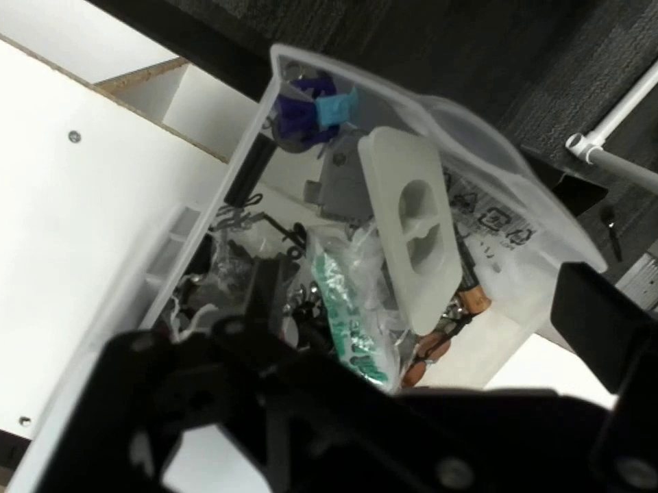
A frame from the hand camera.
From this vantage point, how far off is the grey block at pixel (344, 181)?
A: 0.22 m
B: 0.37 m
A
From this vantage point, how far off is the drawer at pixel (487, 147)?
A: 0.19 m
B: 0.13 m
A
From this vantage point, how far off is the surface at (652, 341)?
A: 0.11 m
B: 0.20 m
A
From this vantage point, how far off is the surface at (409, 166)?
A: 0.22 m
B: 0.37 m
A
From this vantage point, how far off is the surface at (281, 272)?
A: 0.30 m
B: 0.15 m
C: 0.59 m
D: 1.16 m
B
